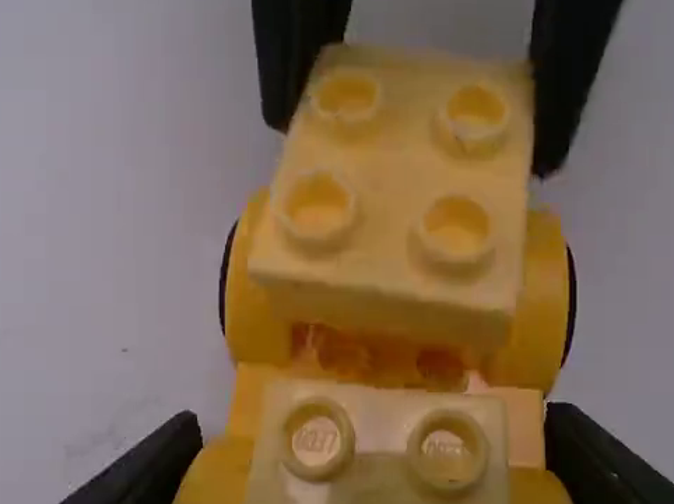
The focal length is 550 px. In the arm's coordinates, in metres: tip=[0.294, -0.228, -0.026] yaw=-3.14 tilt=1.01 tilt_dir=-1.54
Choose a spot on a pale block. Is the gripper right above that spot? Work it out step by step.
Pale block: pixel (388, 194)
Spot straight below the gripper: (374, 439)
Gap right in the image ≈ 0.004 m
Gap up in the image ≈ 0.020 m
Image right, in the arm's axes = (cos(yaw), sin(yaw)) = (cos(-3.14), sin(-3.14)) = (-1.000, -0.002)
Image up, in the arm's axes = (-sin(yaw), cos(yaw)) = (0.002, -1.000)
Move = gap right × image right + gap up × image up = 0.004 × (-1.000, -0.002) + 0.020 × (0.002, -1.000) = (-0.004, -0.020) m
Goal = tip + move = (0.294, -0.228) + (-0.004, -0.020) = (0.290, -0.248) m
Length of the move = √((-0.004)² + (-0.020)²) = 0.02040 m
Lined up (within 0.02 m)? 0.02040 ≥ 0.02, so no
